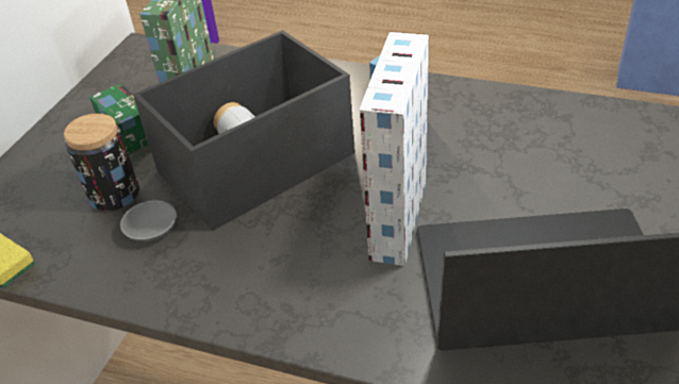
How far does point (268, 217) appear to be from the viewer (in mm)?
1207

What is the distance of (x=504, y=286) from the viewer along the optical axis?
0.874 m

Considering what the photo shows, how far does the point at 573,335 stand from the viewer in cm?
97.5

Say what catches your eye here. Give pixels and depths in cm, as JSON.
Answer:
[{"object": "jar", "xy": [101, 162], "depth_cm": 117.0}, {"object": "box", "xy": [122, 115], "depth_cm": 132.9}]

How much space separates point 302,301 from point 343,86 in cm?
37.0

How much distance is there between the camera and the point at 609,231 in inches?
43.85

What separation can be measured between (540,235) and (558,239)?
0.028 m

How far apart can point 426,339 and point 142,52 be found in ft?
3.239

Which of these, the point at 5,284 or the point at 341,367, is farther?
the point at 5,284

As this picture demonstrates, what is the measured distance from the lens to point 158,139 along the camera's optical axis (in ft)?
3.955

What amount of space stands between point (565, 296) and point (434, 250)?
25.5cm

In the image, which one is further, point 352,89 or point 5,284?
point 352,89

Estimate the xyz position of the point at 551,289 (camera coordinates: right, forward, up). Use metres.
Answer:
(0.263, 0.885, -0.121)

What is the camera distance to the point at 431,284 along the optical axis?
3.481 feet

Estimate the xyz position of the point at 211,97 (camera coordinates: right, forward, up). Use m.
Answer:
(-0.229, 1.293, 0.169)

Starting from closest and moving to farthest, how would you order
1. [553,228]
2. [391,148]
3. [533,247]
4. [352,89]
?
[533,247]
[391,148]
[553,228]
[352,89]

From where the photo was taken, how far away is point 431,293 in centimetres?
104.9

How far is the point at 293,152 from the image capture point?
1214 mm
